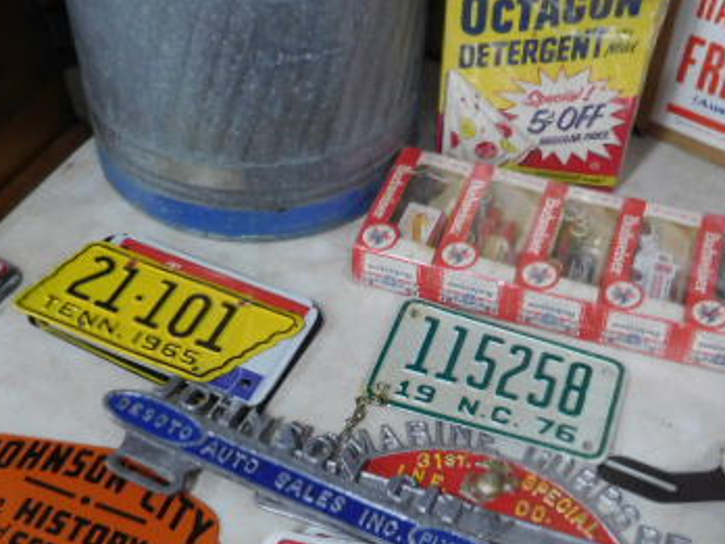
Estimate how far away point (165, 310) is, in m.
0.722
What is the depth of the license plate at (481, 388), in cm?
70.1
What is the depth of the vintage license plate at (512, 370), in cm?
70.1
